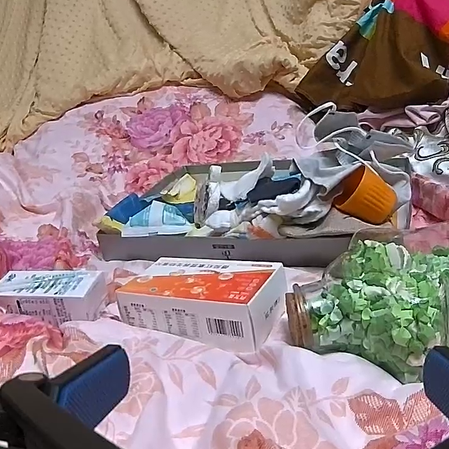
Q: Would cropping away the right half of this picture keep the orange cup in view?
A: no
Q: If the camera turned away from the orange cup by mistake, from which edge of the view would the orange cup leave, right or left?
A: right
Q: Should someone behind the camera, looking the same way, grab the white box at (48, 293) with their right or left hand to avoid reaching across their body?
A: left
